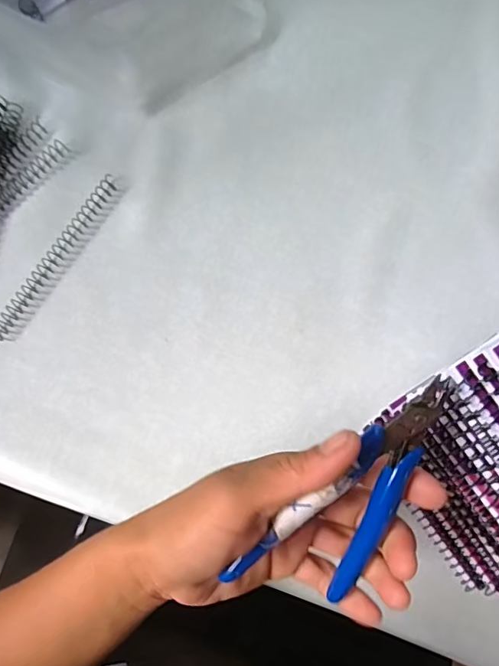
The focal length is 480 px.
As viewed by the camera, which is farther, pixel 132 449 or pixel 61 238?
pixel 61 238

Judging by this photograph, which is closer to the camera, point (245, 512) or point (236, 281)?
point (245, 512)

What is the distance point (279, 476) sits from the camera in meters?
0.184

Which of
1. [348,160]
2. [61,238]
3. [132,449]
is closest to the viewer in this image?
[132,449]

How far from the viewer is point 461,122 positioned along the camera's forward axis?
1.409 ft

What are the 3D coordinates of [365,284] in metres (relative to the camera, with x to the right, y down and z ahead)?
(0.087, -0.033, 0.382)

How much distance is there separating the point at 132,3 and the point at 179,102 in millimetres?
97

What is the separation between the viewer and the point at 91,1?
1.447ft

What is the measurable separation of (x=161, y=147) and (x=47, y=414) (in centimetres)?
23.0

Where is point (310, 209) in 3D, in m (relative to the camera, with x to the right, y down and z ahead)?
(0.046, -0.092, 0.399)

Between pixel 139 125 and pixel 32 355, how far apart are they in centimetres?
20.3

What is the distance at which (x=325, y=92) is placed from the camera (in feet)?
1.412

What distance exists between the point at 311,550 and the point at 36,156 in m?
0.359

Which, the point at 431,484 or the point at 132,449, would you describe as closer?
the point at 431,484

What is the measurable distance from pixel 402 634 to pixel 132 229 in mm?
357

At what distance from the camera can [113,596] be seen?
8.09 inches

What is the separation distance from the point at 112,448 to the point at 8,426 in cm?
7.8

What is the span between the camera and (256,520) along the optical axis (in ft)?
0.604

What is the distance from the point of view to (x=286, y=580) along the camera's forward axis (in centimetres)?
23.3

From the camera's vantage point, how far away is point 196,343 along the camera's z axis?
360 mm

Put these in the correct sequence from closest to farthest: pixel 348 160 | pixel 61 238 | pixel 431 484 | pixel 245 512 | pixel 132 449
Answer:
pixel 245 512
pixel 431 484
pixel 132 449
pixel 61 238
pixel 348 160

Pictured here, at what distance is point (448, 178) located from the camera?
1.360ft

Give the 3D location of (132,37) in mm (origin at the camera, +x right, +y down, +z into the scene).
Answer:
(-96, -230, 420)
